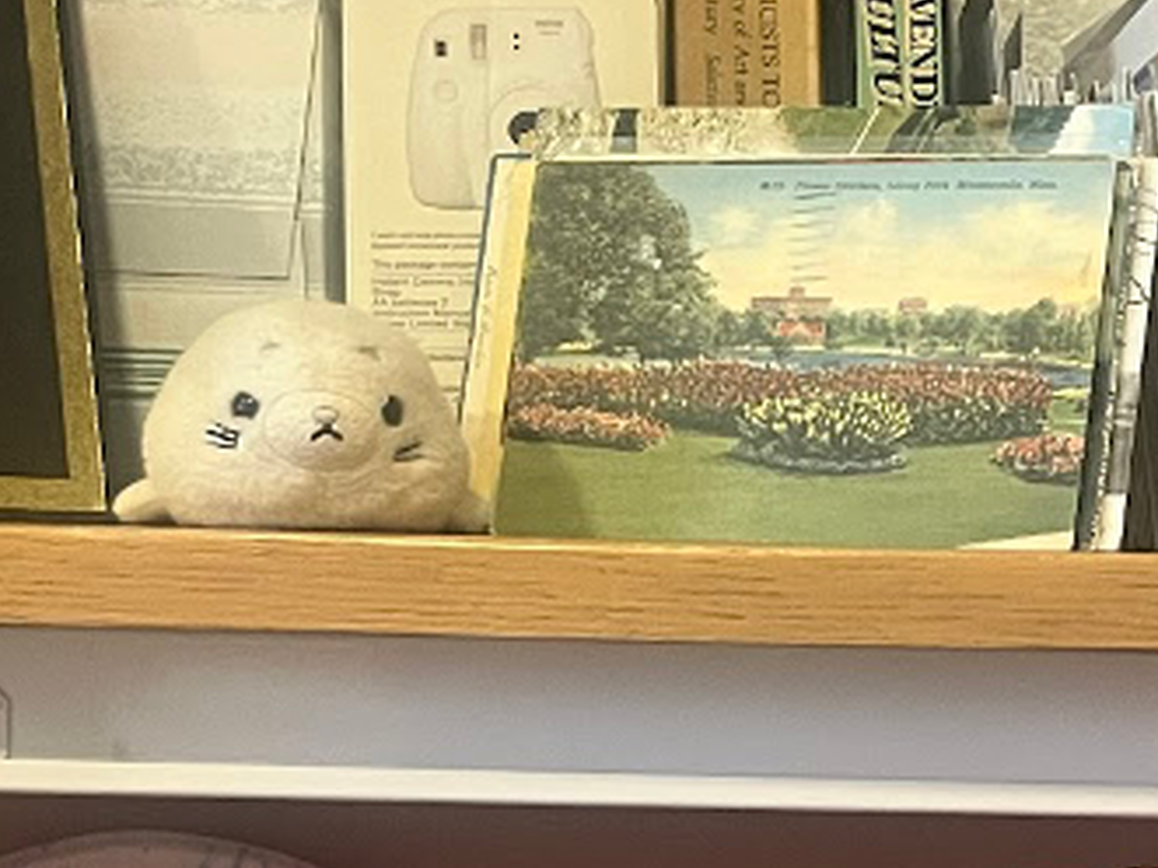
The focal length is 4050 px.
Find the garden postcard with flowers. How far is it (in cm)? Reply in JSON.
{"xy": [799, 341], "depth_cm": 93.5}
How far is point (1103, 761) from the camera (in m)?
0.924
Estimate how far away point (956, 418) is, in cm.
93.2
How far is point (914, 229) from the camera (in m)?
0.934
